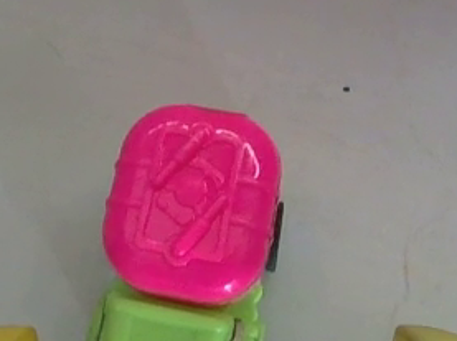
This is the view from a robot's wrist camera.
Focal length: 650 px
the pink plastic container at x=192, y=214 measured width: 2.5 cm
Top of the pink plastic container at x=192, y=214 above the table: 3.4 cm
